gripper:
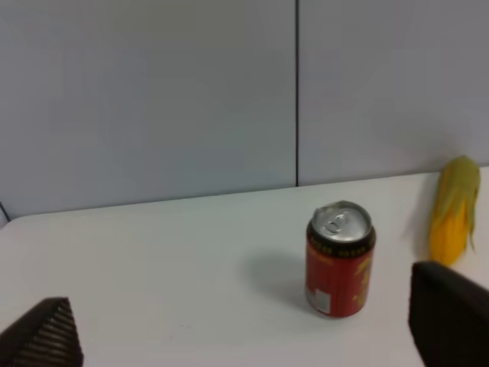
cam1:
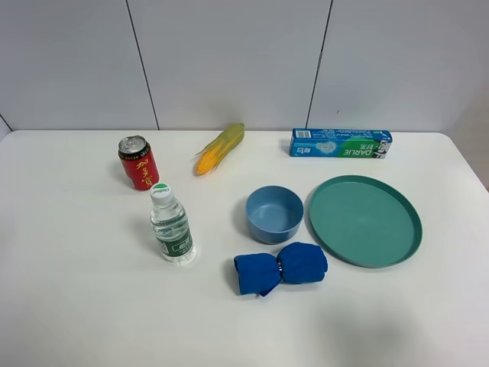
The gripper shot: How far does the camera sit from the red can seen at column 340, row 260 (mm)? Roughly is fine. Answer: 403 mm
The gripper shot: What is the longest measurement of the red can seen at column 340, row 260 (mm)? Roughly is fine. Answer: 118 mm
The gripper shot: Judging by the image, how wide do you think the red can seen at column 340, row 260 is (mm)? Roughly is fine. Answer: 58 mm
